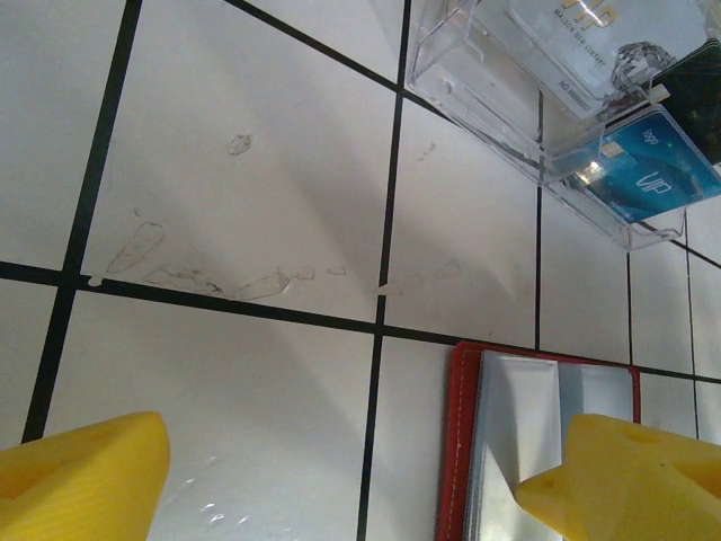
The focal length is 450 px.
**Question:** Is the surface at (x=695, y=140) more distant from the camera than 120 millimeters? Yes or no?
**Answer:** yes

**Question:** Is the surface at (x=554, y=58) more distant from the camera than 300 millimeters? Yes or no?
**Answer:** no

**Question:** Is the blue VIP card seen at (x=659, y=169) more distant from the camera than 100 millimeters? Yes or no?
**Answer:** yes

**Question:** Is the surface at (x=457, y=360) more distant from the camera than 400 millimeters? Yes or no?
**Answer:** no

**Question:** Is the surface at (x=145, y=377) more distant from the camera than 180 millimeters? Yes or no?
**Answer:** no

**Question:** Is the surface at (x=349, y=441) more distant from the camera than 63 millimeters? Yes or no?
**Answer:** yes

